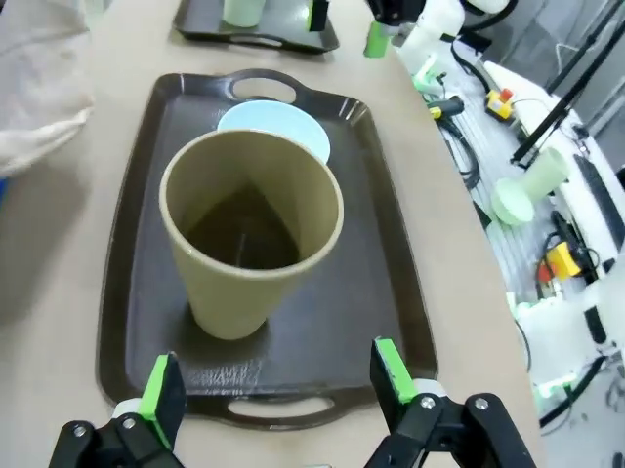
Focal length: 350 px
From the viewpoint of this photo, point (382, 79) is 57 cm away.
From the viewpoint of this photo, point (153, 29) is 48 cm away.
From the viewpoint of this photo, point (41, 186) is 30 cm away.
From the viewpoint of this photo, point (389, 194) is 39 cm away.
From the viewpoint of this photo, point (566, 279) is 63 cm away.
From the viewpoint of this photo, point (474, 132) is 86 cm away.
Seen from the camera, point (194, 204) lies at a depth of 21 cm.
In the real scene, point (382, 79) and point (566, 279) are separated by 58 cm, point to point.
